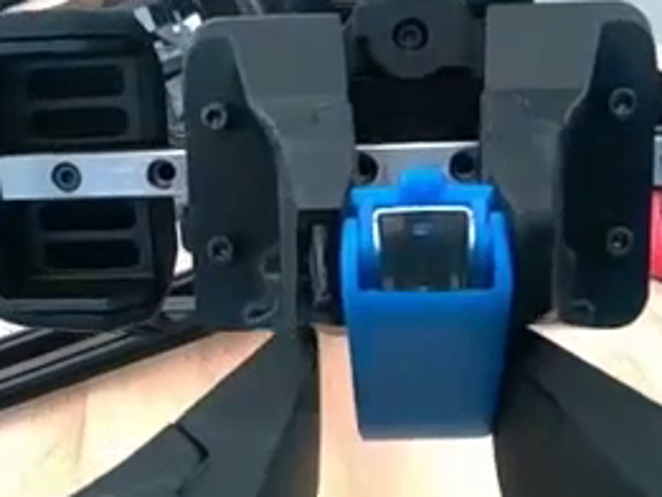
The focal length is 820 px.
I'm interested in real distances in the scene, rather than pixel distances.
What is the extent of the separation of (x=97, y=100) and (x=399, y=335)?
108 millimetres

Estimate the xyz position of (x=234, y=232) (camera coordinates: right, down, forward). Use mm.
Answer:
(-18, -3, 153)

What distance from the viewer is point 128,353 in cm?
66.8

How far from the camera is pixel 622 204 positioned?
0.147 m

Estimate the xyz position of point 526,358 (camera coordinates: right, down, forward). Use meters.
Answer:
(0.022, 0.012, 0.094)

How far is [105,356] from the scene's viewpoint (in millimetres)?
668

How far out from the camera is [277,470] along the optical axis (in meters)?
0.071

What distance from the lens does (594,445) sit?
74 millimetres

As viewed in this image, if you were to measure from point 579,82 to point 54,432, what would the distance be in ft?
1.906

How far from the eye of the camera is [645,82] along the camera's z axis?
14.3cm

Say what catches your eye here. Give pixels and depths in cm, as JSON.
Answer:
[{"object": "blue stapler", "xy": [427, 308], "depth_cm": 8.8}]

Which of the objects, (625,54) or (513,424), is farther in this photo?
(625,54)

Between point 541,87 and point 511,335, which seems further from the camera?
point 541,87

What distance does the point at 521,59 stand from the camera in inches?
5.46

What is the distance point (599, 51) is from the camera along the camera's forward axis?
14.1 cm

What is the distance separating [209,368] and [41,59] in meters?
0.486

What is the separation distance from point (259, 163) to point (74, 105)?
5.0cm

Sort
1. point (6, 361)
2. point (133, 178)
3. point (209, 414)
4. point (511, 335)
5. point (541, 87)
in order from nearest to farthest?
point (209, 414) < point (511, 335) < point (541, 87) < point (133, 178) < point (6, 361)
